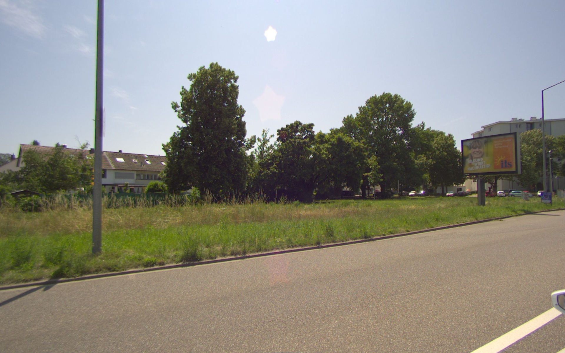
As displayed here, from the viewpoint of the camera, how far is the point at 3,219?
25.5 ft

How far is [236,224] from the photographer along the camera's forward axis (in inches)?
373

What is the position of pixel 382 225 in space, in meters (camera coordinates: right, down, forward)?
(3.39, 1.57, 10.06)

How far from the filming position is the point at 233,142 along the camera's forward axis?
30.1 metres

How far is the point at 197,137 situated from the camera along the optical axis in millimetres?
27787

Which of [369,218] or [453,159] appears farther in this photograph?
[453,159]

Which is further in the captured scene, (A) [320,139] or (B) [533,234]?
(A) [320,139]

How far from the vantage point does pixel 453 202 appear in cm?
2080

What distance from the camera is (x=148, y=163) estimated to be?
207 ft

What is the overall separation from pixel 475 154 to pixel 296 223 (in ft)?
64.2

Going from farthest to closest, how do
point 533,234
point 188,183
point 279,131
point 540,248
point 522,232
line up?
point 279,131 → point 188,183 → point 522,232 → point 533,234 → point 540,248

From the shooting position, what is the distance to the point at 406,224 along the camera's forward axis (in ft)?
35.1

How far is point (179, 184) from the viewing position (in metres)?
27.4

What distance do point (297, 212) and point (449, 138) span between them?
64.3 meters

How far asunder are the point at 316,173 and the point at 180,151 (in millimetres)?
23803

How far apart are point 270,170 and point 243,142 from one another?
7976mm

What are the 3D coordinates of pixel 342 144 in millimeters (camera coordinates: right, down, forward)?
(7836, -4459, 39012)

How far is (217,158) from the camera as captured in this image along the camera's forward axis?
27967mm

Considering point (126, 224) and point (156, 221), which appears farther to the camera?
point (156, 221)

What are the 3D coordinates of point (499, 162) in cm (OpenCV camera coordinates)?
(1562, -112, 2106)

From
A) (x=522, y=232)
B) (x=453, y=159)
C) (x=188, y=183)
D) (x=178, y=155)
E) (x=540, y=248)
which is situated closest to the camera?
(x=540, y=248)

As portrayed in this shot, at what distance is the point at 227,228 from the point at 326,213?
5.88m

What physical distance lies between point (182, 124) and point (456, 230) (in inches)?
1108
